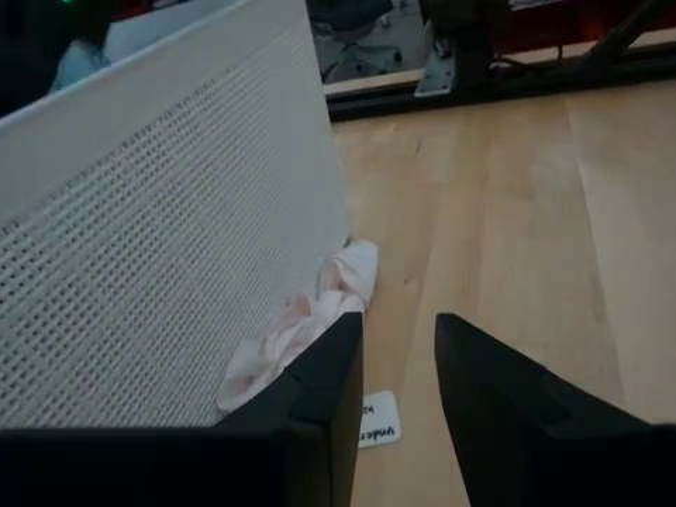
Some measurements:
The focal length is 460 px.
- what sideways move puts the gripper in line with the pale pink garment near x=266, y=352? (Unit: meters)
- Looks like 0.063 m to the left.
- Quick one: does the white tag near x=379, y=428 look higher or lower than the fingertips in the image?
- In the image, the white tag near x=379, y=428 appears lower than the fingertips.
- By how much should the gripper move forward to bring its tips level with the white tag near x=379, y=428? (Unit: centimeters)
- 12.9 cm along the approach axis.
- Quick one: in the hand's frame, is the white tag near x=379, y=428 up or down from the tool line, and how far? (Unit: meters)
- You'd move 0.137 m down.
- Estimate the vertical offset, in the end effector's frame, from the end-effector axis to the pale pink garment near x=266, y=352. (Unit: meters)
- Go 0.080 m down.
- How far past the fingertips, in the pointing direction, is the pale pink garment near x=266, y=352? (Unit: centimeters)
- Looks like 12.3 cm.
